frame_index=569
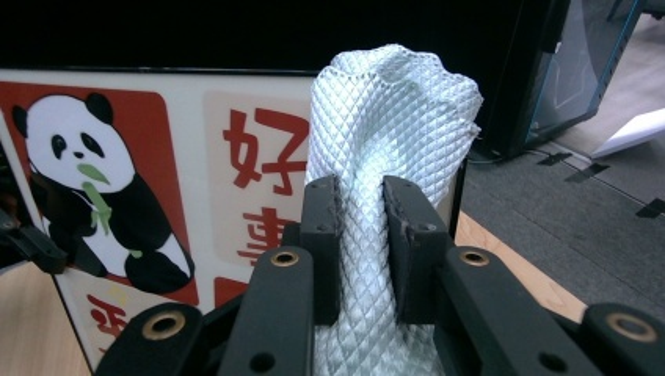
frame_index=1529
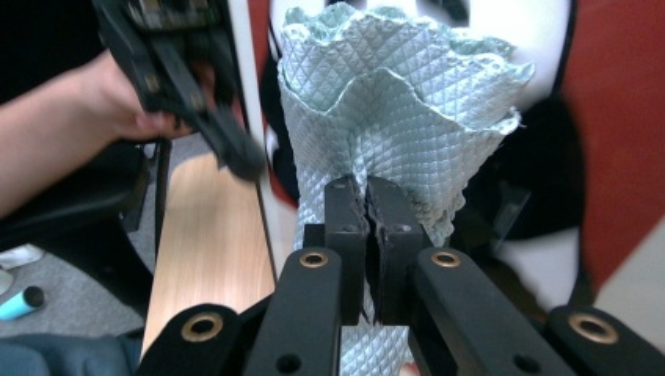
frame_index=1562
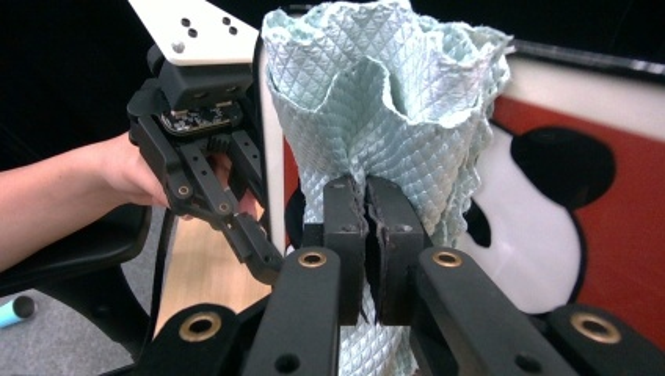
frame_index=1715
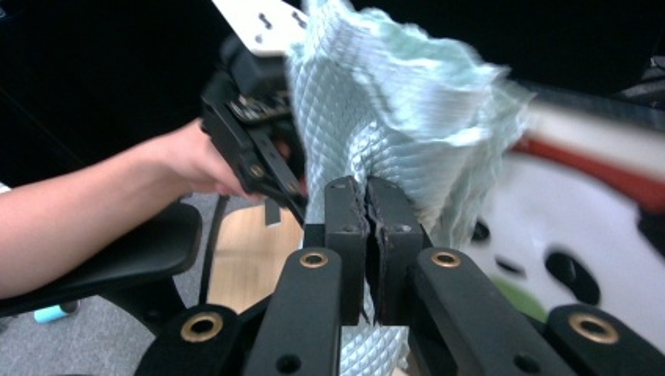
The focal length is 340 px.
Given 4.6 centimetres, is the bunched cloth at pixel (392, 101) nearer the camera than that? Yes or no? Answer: No.
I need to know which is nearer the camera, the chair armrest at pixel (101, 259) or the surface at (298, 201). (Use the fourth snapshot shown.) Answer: The surface at (298, 201).
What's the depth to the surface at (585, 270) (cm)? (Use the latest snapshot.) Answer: 8.6 centimetres.
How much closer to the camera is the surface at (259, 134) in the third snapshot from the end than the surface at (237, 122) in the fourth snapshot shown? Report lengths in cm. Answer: 4.9 centimetres.
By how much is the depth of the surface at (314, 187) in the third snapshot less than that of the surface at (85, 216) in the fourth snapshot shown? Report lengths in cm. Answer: 19.8 centimetres.
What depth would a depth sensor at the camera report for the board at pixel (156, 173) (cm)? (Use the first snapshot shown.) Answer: 19.7 centimetres.
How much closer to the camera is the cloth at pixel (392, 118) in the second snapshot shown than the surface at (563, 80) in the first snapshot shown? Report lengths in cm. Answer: 129.8 centimetres.
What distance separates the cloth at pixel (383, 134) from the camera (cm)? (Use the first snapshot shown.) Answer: 10.6 centimetres.
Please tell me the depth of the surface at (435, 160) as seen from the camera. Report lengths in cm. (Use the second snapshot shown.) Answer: 8.4 centimetres.
